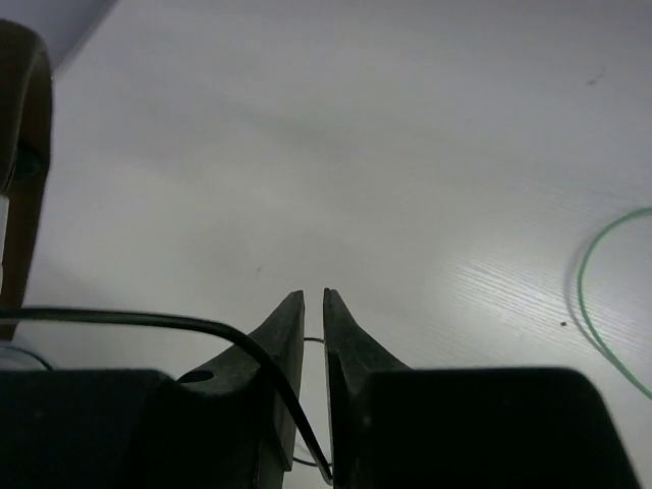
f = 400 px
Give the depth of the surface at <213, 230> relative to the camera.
I'd estimate 434 mm.

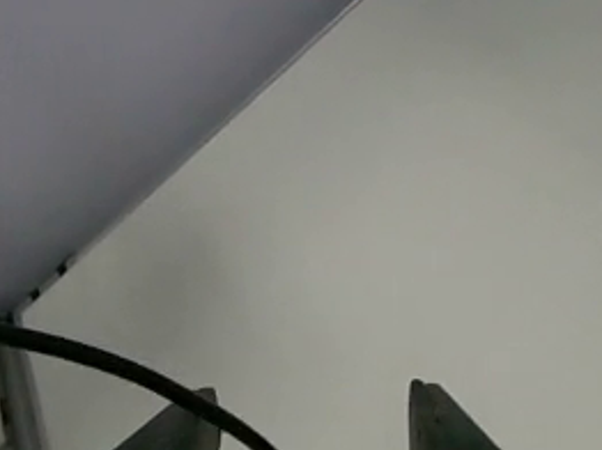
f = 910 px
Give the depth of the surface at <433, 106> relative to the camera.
I'd estimate 534 mm.

